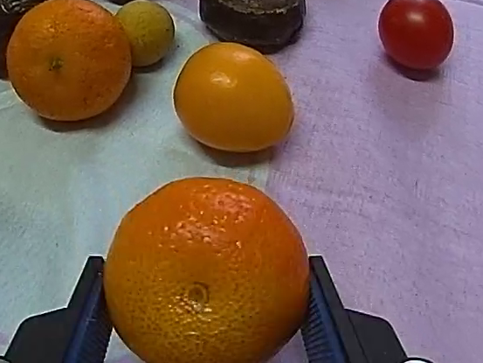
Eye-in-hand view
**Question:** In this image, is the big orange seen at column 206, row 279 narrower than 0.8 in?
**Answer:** no

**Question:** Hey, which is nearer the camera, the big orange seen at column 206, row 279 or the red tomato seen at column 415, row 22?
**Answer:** Should be the big orange.

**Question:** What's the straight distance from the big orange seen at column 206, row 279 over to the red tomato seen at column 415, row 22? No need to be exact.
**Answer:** approx 5 in

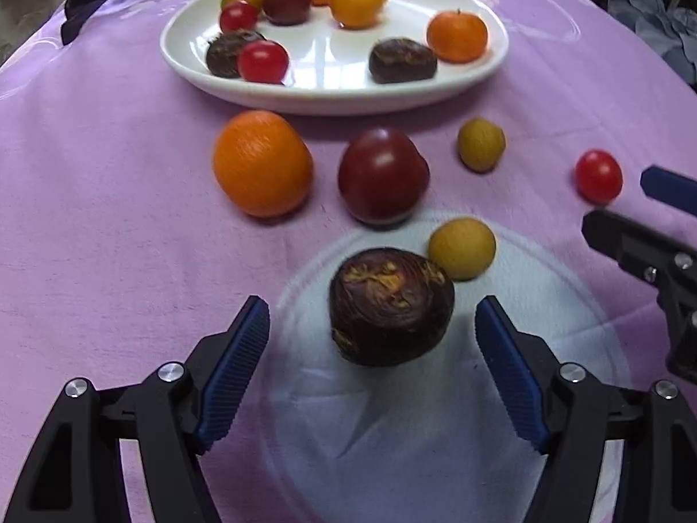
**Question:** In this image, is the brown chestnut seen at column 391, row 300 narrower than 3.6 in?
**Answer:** yes

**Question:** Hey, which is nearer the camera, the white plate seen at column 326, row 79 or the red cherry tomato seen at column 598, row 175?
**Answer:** Should be the red cherry tomato.

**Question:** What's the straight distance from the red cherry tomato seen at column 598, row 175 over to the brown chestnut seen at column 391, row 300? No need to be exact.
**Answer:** approx 5 in

